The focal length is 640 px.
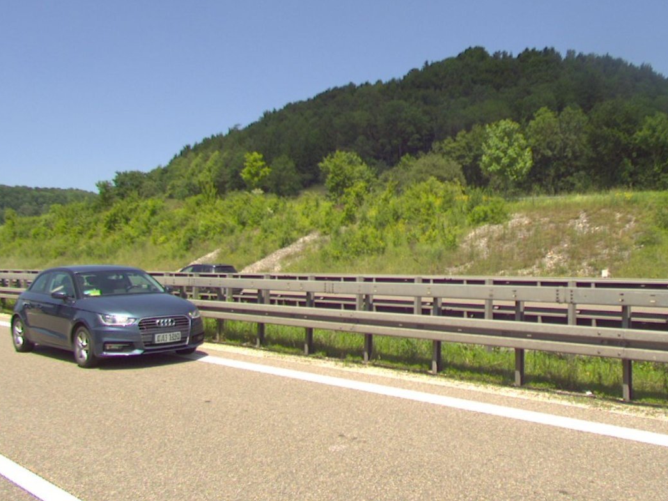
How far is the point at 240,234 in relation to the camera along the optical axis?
61.6 metres

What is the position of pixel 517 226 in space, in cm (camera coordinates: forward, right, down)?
(3935, 1160, -145)

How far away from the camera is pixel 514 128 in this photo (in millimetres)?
43823

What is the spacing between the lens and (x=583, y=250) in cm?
3236

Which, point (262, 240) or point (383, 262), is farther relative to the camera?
point (262, 240)

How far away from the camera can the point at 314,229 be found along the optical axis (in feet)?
180

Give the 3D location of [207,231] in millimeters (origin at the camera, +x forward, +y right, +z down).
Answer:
(62761, -11977, -1812)

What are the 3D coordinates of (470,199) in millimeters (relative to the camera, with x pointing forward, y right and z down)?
(43362, 9449, -3417)

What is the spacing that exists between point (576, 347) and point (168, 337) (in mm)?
6076

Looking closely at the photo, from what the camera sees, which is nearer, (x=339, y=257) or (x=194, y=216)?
(x=339, y=257)

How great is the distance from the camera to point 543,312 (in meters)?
8.89

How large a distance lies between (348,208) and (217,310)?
41.2 meters

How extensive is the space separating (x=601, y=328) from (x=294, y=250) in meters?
44.2

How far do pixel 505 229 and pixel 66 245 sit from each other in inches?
2434

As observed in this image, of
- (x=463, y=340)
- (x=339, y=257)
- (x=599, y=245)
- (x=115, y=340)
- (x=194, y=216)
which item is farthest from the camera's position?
(x=194, y=216)

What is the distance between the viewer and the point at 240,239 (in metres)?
60.6

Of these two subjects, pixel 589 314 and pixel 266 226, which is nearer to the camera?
pixel 589 314

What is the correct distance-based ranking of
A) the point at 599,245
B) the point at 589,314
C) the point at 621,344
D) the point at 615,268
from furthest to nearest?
the point at 599,245
the point at 615,268
the point at 589,314
the point at 621,344

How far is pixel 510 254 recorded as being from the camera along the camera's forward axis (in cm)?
3533

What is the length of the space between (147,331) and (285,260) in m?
39.0

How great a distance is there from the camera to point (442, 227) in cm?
4007

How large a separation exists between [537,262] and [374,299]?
2425 centimetres

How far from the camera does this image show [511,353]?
29.2 ft
